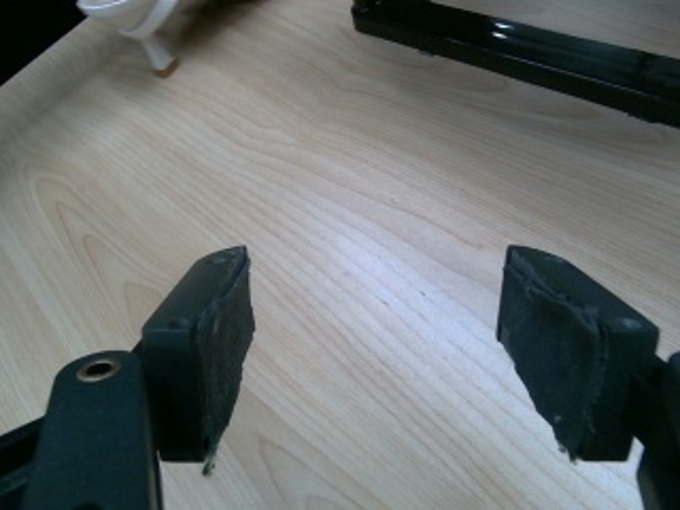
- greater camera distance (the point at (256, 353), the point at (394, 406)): the point at (256, 353)
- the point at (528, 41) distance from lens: 25 centimetres
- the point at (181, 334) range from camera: 7 centimetres
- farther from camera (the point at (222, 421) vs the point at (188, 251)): the point at (188, 251)
